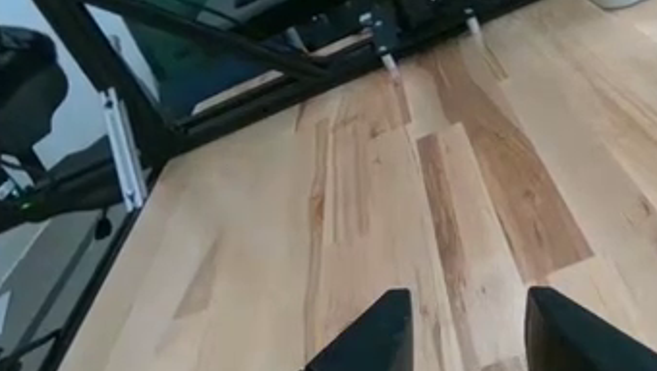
Query: Which has more distance from the camera: pixel (184, 325) or pixel (543, 35)?
Result: Pixel (543, 35).
Query: From this vantage point, how far off is pixel (70, 368)?
Result: 51.4 cm.
Query: Pixel (248, 302) — depth?
Result: 47.0 cm.
Query: Depth of pixel (387, 265) from the viewer?
Result: 42.3 cm.
Query: What is the depth value of pixel (304, 196)?
Result: 57.2 cm.
Query: Distance of pixel (319, 236) relative to pixel (304, 196)?
Result: 8.1 cm.
